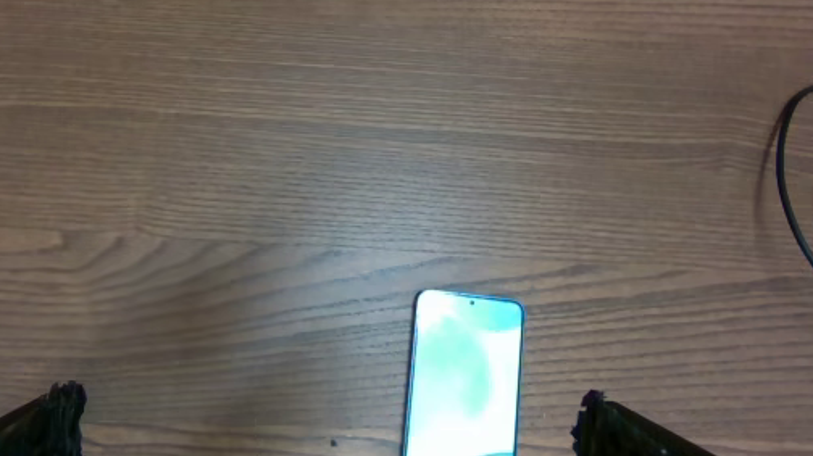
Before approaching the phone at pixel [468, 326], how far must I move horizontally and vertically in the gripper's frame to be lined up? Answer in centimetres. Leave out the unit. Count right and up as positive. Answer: 9, -14
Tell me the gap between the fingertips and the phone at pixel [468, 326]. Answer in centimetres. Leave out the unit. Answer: 28
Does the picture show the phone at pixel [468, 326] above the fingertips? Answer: yes
